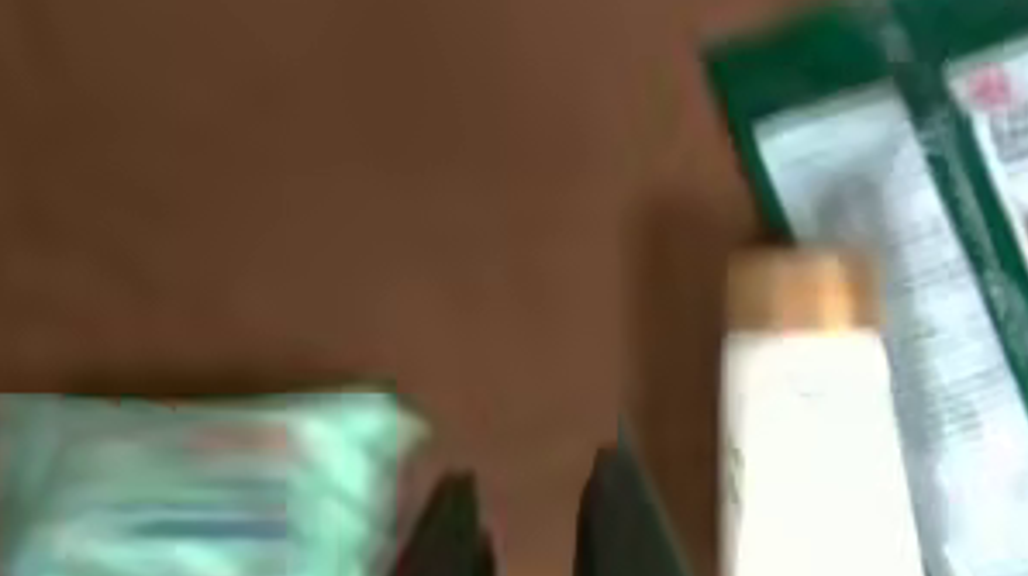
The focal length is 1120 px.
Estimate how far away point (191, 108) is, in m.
0.422
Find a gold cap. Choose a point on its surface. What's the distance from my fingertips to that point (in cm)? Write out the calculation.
Where the fingertips would meet: pixel (500, 529), depth ≈ 9.5 cm
Gold cap: pixel (802, 288), depth ≈ 35.9 cm
Ahead = object depth − fingertip depth = 35.9 − 9.5 = 26.4 cm
Right of the fingertips ≈ 9.4 cm
Down from the fingertips ≈ 1.6 cm
Straight-line distance = √(ahead² + right² + down²) = √(26.4² + 9.4² + 1.6²) = 28.1 cm
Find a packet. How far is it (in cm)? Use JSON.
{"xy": [198, 512], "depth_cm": 36.8}
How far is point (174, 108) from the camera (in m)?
0.422
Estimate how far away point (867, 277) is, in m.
0.372
